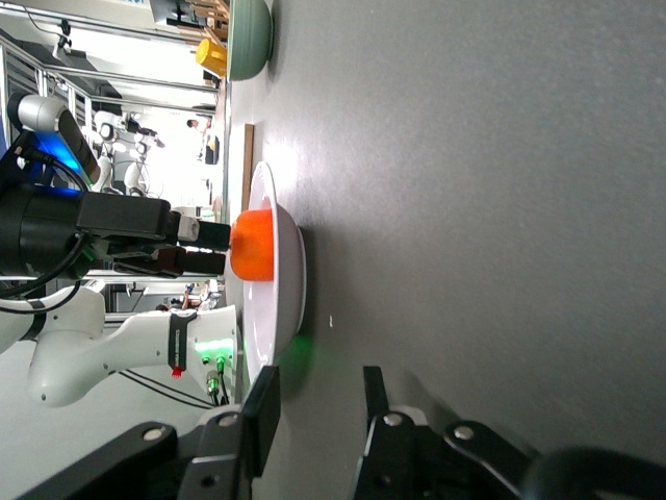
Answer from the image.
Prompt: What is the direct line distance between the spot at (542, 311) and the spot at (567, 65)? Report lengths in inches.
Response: 2.6 inches

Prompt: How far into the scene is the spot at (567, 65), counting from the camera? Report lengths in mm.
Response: 104 millimetres

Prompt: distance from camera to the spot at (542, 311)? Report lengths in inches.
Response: 4.3 inches

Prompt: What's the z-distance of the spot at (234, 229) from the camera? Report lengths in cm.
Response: 36.4 centimetres

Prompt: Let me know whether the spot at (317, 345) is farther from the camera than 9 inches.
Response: Yep

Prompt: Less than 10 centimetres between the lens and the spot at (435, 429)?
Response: Nope

